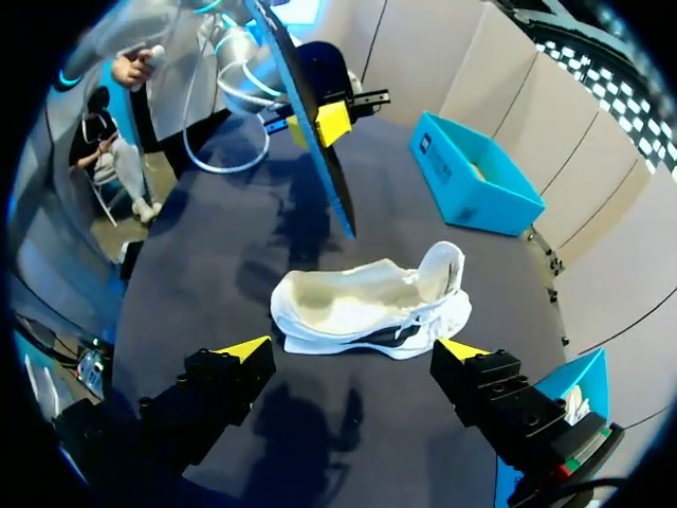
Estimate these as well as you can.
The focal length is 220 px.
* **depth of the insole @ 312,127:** 11.1 centimetres
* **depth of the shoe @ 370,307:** 30.3 centimetres
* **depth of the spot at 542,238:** 196.5 centimetres
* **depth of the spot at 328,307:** 29.1 centimetres
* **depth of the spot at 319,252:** 36.7 centimetres
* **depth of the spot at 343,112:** 14.4 centimetres
